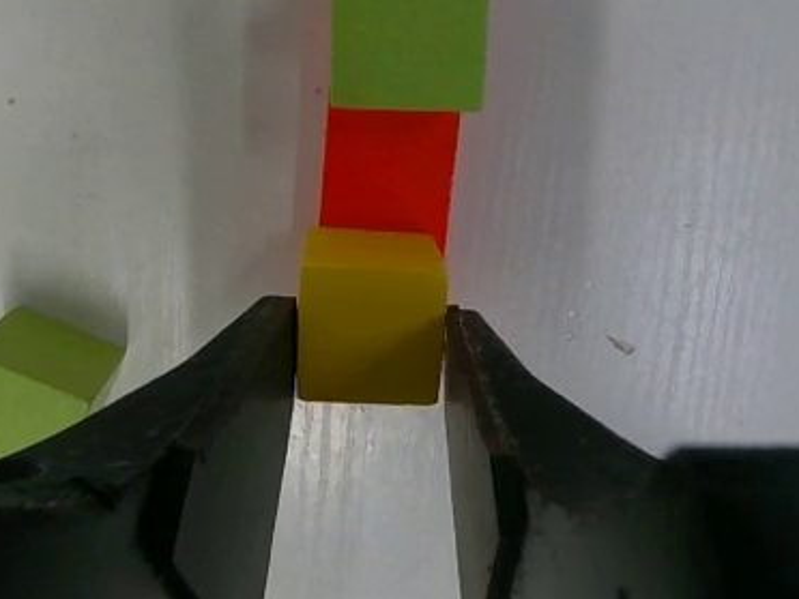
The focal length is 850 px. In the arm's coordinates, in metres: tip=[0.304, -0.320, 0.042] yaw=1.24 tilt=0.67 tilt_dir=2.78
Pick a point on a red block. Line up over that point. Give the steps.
Red block: pixel (387, 159)
Where the gripper would land: (365, 325)
Gap right in the image ~ 0.005 m
Gap up in the image ~ 0.027 m
Image right, in the arm's axes = (cos(yaw), sin(yaw)) = (cos(1.24), sin(1.24)) = (0.325, 0.946)
Image up, in the arm's axes = (-sin(yaw), cos(yaw)) = (-0.946, 0.325)
Move = gap right * image right + gap up * image up = 0.005 * (0.325, 0.946) + 0.027 * (-0.946, 0.325) = (-0.024, 0.014) m
New position = tip + move = (0.304, -0.320) + (-0.024, 0.014) = (0.280, -0.306) m
Distance to move = sqrt((-0.024)**2 + 0.014**2) = 0.028 m
Lined up to begin with (within 0.02 m)? 0.028 >= 0.02, so no
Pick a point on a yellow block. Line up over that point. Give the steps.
Yellow block: pixel (372, 288)
Where the gripper would land: (365, 325)
Gap right in the image ~ 0.002 m
Gap up in the image ~ 0.008 m
Image right, in the arm's axes = (cos(yaw), sin(yaw)) = (cos(1.24), sin(1.24)) = (0.325, 0.946)
Image up, in the arm's axes = (-sin(yaw), cos(yaw)) = (-0.946, 0.325)
Move = gap right * image right + gap up * image up = 0.002 * (0.325, 0.946) + 0.008 * (-0.946, 0.325) = (-0.007, 0.004) m
New position = tip + move = (0.304, -0.320) + (-0.007, 0.004) = (0.297, -0.316) m
Distance to move = sqrt((-0.007)**2 + 0.004**2) = 0.008 m
Lined up to begin with (within 0.02 m)? 0.008 < 0.02, so yes
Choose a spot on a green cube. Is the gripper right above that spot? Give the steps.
Green cube: pixel (411, 7)
Where the gripper would land: (365, 325)
Gap right in the image ~ 0.008 m
Gap up in the image ~ 0.054 m
Image right, in the arm's axes = (cos(yaw), sin(yaw)) = (cos(1.24), sin(1.24)) = (0.325, 0.946)
Image up, in the arm's axes = (-sin(yaw), cos(yaw)) = (-0.946, 0.325)
Move = gap right * image right + gap up * image up = 0.008 * (0.325, 0.946) + 0.054 * (-0.946, 0.325) = (-0.048, 0.025) m
New position = tip + move = (0.304, -0.320) + (-0.048, 0.025) = (0.256, -0.295) m
Distance to move = sqrt((-0.048)**2 + 0.025**2) = 0.054 m
Lined up (within 0.02 m)? 0.054 >= 0.02, so no
